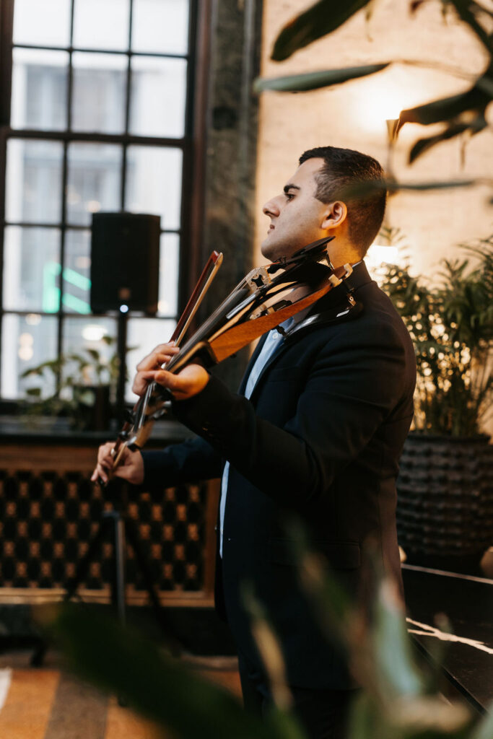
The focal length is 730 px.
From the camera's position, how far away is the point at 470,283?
2.80 m

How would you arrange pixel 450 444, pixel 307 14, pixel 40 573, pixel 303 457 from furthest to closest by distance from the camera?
pixel 40 573 > pixel 450 444 > pixel 303 457 > pixel 307 14

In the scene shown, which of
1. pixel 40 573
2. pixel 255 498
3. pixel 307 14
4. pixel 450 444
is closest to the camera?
pixel 307 14

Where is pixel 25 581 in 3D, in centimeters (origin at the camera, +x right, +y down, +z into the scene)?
(-102, 98, 339)

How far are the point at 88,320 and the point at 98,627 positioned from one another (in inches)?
145

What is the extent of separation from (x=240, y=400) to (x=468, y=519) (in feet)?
5.82

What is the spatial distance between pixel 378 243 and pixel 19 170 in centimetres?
189

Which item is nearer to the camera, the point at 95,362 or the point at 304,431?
the point at 304,431

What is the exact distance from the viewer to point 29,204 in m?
3.79

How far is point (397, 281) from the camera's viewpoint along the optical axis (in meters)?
2.97

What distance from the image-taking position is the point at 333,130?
358 cm

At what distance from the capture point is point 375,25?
354 cm

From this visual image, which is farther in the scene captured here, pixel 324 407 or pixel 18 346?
pixel 18 346

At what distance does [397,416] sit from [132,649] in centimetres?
111

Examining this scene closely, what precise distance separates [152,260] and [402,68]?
1.63 m

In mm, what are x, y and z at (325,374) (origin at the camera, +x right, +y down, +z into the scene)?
(127, 8, 1183)

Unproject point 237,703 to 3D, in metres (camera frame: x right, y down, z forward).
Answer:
(0.00, 0.11, 0.23)

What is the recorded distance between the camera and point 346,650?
30cm

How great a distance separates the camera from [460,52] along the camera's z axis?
141 inches

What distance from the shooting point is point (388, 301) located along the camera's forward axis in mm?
1322

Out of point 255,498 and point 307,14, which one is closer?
point 307,14

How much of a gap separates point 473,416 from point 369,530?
5.48 feet

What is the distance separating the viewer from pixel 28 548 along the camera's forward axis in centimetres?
340
